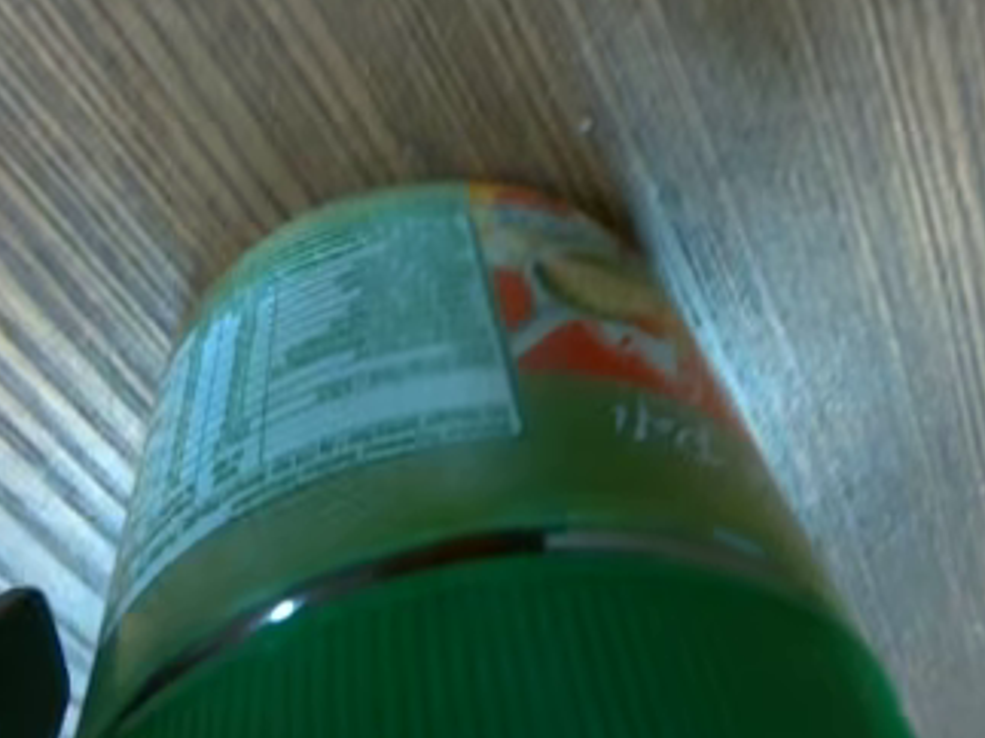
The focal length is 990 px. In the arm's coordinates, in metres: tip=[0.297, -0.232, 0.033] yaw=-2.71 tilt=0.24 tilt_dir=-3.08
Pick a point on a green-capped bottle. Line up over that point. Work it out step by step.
Green-capped bottle: at (440, 443)
Spot straight below the gripper: (481, 374)
Error right in the image ≈ -0.009 m
Error up in the image ≈ 0.030 m (measured in the arm's xy plane; from this camera angle, the point appears below the landing spot)
Image right, in the arm's axes = (cos(yaw), sin(yaw)) = (cos(-2.71), sin(-2.71)) = (-0.908, -0.418)
Image up, in the arm's axes = (-sin(yaw), cos(yaw)) = (0.418, -0.908)
Move = error right × image right + error up × image up = -0.009 × (-0.908, -0.418) + 0.030 × (0.418, -0.908) = (0.021, -0.023) m
New position = tip + move = (0.297, -0.232) + (0.021, -0.023) = (0.318, -0.255) m
Distance to move = √(0.021² + (-0.023)²) = 0.031 m
Already lined up (within 0.02 m)? 0.031 ≥ 0.02, so no
